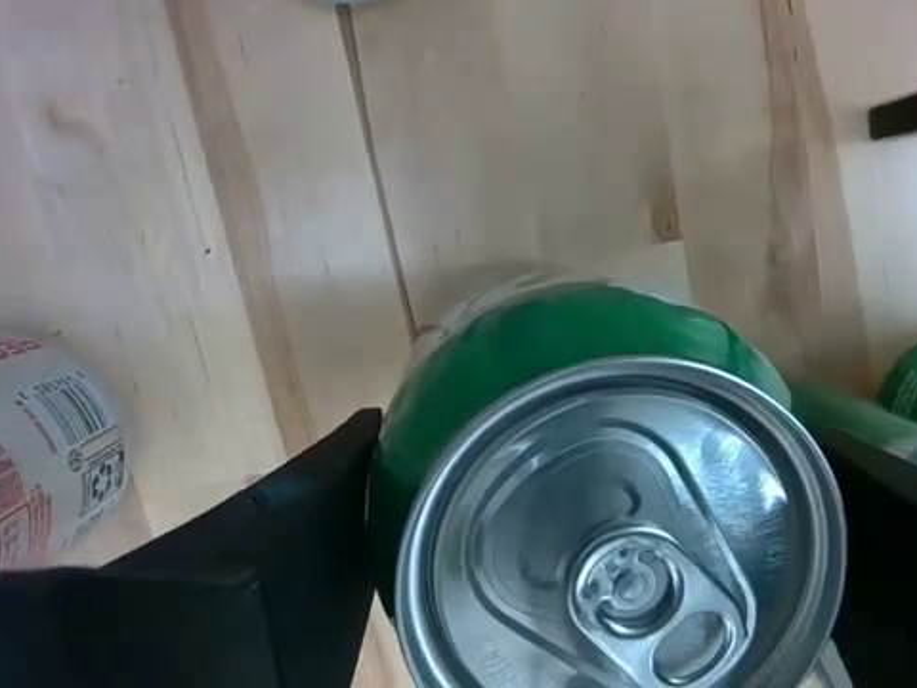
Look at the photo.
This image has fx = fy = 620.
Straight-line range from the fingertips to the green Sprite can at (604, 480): 37 millimeters.
